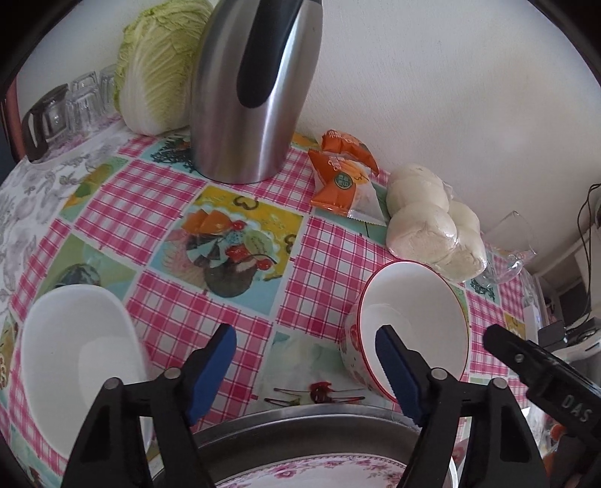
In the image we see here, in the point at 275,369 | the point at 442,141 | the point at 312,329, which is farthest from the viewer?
the point at 442,141

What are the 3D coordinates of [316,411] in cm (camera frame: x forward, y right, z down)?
(10.4, 0.6, 7.8)

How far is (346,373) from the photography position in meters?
0.175

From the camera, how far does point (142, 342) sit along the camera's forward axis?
137mm

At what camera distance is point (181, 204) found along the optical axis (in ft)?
0.677

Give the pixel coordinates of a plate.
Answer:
(312,473)

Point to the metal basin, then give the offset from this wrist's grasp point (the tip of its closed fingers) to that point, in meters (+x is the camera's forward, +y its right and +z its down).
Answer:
[308,432], offset (-0.031, 0.002, 0.054)

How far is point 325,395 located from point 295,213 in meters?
0.180

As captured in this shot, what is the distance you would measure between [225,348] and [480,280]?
374mm

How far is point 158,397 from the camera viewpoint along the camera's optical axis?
0.185 ft

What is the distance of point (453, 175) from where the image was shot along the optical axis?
35.2 cm

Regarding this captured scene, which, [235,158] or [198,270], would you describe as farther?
[235,158]

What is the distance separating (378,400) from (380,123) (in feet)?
1.279

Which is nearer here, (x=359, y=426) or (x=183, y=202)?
(x=359, y=426)

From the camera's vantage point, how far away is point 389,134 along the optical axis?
1.085ft

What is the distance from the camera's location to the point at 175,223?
193mm

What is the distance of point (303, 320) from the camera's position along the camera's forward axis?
18.7 centimetres

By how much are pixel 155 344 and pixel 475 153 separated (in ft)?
1.725

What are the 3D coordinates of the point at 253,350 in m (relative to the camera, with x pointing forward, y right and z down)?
(0.163, -0.039, 0.065)
